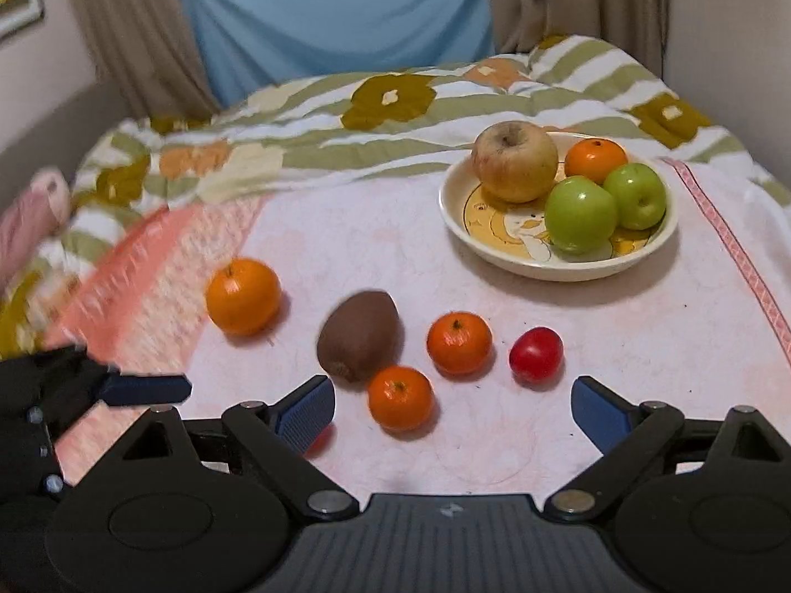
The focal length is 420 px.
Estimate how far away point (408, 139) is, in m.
0.858
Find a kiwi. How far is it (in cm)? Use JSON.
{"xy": [358, 338], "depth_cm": 24.0}
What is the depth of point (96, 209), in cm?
77.7
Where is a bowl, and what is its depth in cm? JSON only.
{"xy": [506, 233], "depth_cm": 33.2}
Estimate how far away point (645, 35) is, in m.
1.169
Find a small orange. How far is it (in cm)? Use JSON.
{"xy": [244, 293], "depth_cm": 27.3}
